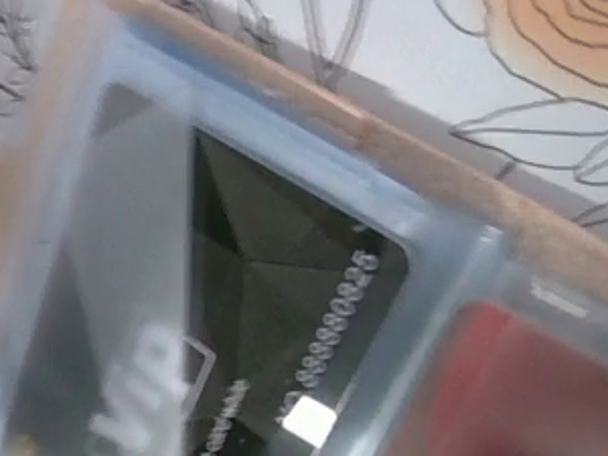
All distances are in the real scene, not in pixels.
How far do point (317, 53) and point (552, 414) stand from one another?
2.21 inches

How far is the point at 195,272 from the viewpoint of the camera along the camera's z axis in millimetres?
124

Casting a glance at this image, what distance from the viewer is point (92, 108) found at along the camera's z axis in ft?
0.440

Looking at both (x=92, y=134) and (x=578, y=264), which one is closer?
(x=578, y=264)

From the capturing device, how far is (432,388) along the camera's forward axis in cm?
10.9

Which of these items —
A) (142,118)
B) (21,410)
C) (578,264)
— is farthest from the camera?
(21,410)

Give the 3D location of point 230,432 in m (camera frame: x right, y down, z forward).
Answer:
(-0.011, 0.029, 0.123)

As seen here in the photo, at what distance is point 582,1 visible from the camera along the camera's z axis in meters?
0.108

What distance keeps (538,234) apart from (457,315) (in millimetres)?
13

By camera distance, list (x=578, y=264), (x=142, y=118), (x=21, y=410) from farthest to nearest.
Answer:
(x=21, y=410) > (x=142, y=118) > (x=578, y=264)

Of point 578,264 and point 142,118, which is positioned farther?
point 142,118

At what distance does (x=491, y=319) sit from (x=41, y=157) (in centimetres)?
8.0

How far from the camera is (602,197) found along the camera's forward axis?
0.107 m

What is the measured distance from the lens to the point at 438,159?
115 millimetres

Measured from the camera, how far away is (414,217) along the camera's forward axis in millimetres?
109

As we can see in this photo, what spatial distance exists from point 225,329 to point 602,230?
0.048 m

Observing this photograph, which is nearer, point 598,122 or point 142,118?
point 598,122

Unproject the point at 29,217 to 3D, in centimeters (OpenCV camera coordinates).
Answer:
(-4.7, -0.2, 14.6)

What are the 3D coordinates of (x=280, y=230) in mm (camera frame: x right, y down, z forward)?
(-3, 0, 116)

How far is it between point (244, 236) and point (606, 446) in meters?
0.050

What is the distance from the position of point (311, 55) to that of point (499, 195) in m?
0.033

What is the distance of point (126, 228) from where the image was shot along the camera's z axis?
0.429ft

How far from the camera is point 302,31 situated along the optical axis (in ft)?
0.413
